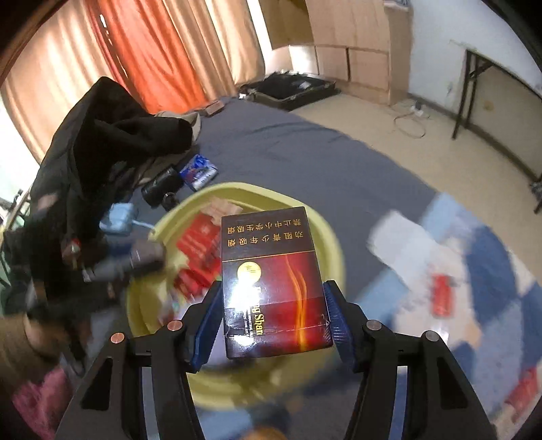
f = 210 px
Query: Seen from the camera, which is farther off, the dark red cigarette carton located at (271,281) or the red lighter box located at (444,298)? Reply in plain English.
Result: Seen from the camera, of the dark red cigarette carton located at (271,281) and the red lighter box located at (444,298) the further one is the red lighter box.
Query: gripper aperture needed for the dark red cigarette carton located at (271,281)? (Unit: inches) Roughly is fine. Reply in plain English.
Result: In reality, the dark red cigarette carton located at (271,281) is 2 inches wide.
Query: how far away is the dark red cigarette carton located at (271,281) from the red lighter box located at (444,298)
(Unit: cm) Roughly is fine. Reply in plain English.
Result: In the real scene, the red lighter box located at (444,298) and the dark red cigarette carton located at (271,281) are separated by 19 centimeters, point to point.
